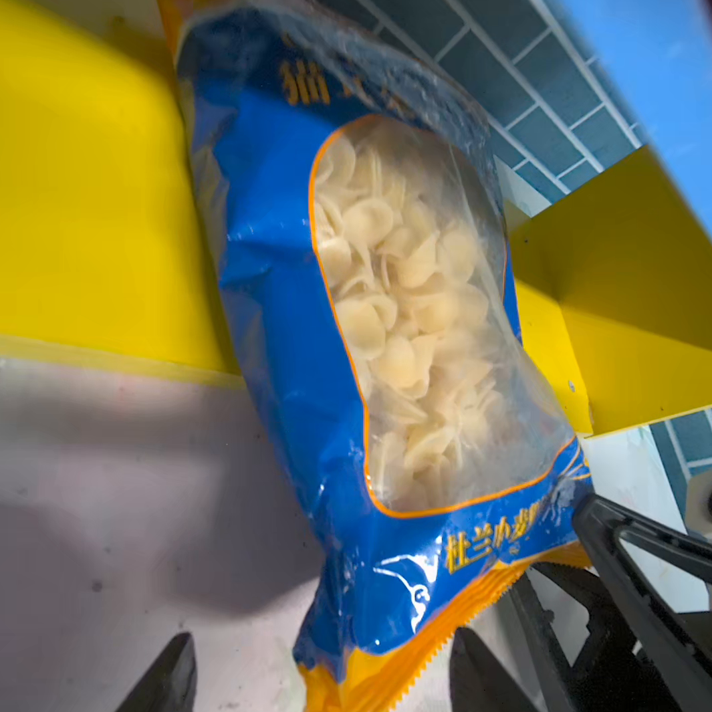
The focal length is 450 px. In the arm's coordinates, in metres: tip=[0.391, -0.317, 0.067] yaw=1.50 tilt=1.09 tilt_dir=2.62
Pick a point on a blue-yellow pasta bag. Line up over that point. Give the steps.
Blue-yellow pasta bag: at (348, 197)
Where the gripper would land: (196, 646)
Gap right in the picture ≈ 0.008 m
Gap up in the picture ≈ 0.124 m
Picture right, in the arm's axes = (cos(yaw), sin(yaw)) = (cos(1.50), sin(1.50)) = (0.071, 0.997)
Picture up, in the arm's axes = (-sin(yaw), cos(yaw)) = (-0.997, 0.071)
Move = gap right * picture right + gap up * picture up = 0.008 * (0.071, 0.997) + 0.124 * (-0.997, 0.071) = (-0.123, 0.017) m
Goal = tip + move = (0.391, -0.317) + (-0.123, 0.017) = (0.268, -0.300) m
Length of the move = sqrt((-0.123)^2 + 0.017^2) = 0.124 m
Lined up before the move (within 0.02 m)? 0.124 >= 0.02, so no
